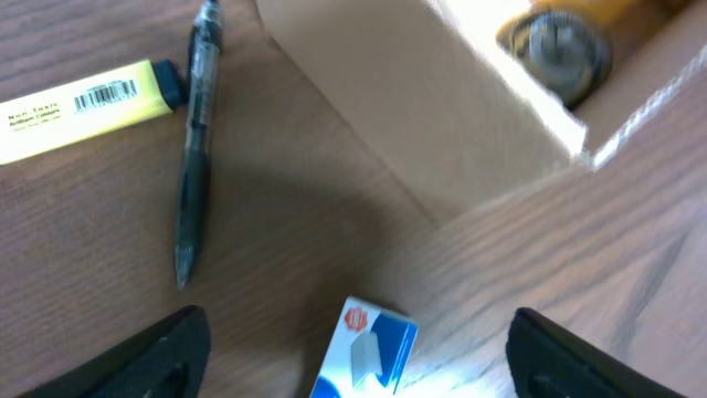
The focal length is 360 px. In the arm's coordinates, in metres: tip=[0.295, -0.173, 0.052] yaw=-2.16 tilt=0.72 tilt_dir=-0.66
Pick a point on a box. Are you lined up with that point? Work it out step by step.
Box: pixel (373, 332)
Going straight down, the gripper lands at: (345, 316)
Offset right in the picture ≈ 0.011 m
Offset up in the picture ≈ -0.006 m
Picture right, in the arm's axes = (cos(yaw), sin(yaw)) = (cos(-2.16), sin(-2.16)) = (-0.556, -0.831)
Picture up, in the arm's axes = (-sin(yaw), cos(yaw)) = (0.831, -0.556)
Move = offset right × picture right + offset up × picture up = 0.011 × (-0.556, -0.831) + (-0.006) × (0.831, -0.556) = (-0.011, -0.006) m
Goal = tip + move = (0.295, -0.173) + (-0.011, -0.006) = (0.284, -0.179) m
Distance to move = √((-0.011)² + (-0.006)²) = 0.013 m
Lined up (within 0.02 m)? 0.013 < 0.02, so yes
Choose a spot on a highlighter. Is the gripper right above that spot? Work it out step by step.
Highlighter: pixel (72, 112)
Going straight down, the gripper lands at: (345, 316)
Offset right in the picture ≈ -0.120 m
Offset up in the picture ≈ 0.082 m
Picture right, in the arm's axes = (cos(yaw), sin(yaw)) = (cos(-2.16), sin(-2.16)) = (-0.556, -0.831)
Picture up, in the arm's axes = (-sin(yaw), cos(yaw)) = (0.831, -0.556)
Move = offset right × picture right + offset up × picture up = -0.120 × (-0.556, -0.831) + 0.082 × (0.831, -0.556) = (0.135, 0.054) m
Goal = tip + move = (0.295, -0.173) + (0.135, 0.054) = (0.430, -0.119) m
Distance to move = √(0.135² + 0.054²) = 0.145 m
Lined up (within 0.02 m)? 0.145 ≥ 0.02, so no
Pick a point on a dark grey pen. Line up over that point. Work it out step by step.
Dark grey pen: pixel (204, 43)
Going straight down, the gripper lands at: (345, 316)
Offset right in the picture ≈ -0.070 m
Offset up in the picture ≈ 0.124 m
Picture right, in the arm's axes = (cos(yaw), sin(yaw)) = (cos(-2.16), sin(-2.16)) = (-0.556, -0.831)
Picture up, in the arm's axes = (-sin(yaw), cos(yaw)) = (0.831, -0.556)
Move = offset right × picture right + offset up × picture up = -0.070 × (-0.556, -0.831) + 0.124 × (0.831, -0.556) = (0.142, -0.011) m
Goal = tip + move = (0.295, -0.173) + (0.142, -0.011) = (0.437, -0.184) m
Distance to move = √(0.142² + (-0.011)²) = 0.142 m
Lined up before moving (within 0.02 m)? 0.142 ≥ 0.02, so no
